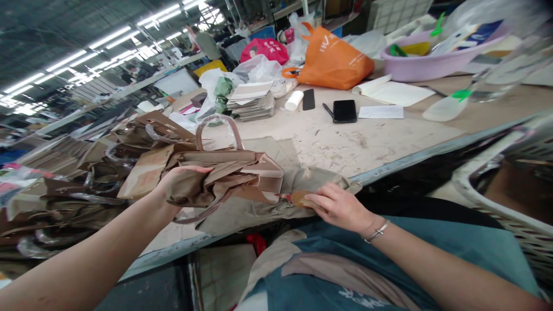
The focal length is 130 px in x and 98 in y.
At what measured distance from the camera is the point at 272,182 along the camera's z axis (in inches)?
16.31

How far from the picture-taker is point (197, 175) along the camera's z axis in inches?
9.16

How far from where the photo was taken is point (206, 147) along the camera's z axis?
68.7 cm

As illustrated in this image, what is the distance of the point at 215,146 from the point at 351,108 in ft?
2.048

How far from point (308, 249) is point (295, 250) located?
0.039m

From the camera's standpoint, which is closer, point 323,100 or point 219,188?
point 219,188

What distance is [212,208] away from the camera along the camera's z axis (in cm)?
23.1

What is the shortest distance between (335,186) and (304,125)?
385 mm

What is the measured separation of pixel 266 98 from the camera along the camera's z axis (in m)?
0.677

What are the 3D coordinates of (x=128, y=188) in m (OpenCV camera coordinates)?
(-0.457, 0.122, 0.425)

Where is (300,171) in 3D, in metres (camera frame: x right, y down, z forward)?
(0.085, 0.050, 0.412)

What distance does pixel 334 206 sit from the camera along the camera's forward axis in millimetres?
234

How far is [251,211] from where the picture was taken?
37.7cm

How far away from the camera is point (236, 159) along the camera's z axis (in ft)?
0.883

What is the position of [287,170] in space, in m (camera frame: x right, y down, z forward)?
(0.047, 0.045, 0.429)

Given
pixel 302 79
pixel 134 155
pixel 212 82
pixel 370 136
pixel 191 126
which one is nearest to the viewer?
pixel 370 136

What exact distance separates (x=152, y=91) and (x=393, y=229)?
20.142ft

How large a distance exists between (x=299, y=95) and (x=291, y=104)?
3.16 inches

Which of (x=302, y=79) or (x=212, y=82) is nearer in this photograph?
(x=212, y=82)

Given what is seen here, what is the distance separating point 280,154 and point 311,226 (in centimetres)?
34.4

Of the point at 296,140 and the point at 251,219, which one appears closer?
the point at 251,219

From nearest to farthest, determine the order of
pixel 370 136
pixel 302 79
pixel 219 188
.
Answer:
1. pixel 219 188
2. pixel 370 136
3. pixel 302 79

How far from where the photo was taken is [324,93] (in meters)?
0.635
